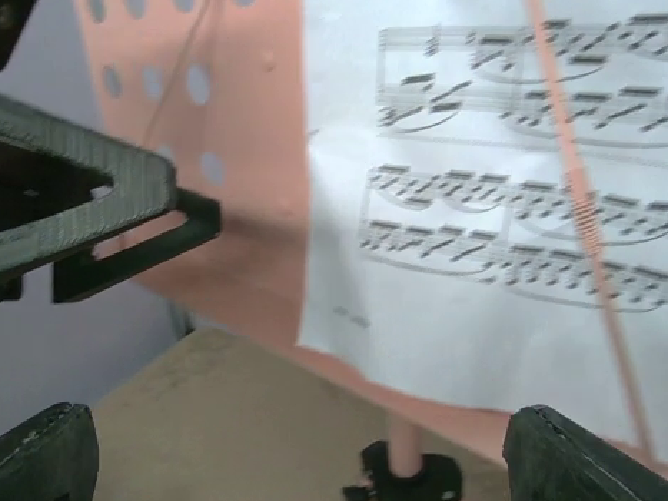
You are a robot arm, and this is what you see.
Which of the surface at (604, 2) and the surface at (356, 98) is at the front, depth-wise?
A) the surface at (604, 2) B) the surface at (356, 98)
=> A) the surface at (604, 2)
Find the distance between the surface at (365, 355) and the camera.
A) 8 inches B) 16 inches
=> A) 8 inches
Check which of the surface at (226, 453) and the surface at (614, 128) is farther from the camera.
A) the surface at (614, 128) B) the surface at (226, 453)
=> B) the surface at (226, 453)
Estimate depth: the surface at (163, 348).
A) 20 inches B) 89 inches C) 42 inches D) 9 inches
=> C) 42 inches
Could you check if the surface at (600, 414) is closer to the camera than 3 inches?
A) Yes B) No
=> B) No
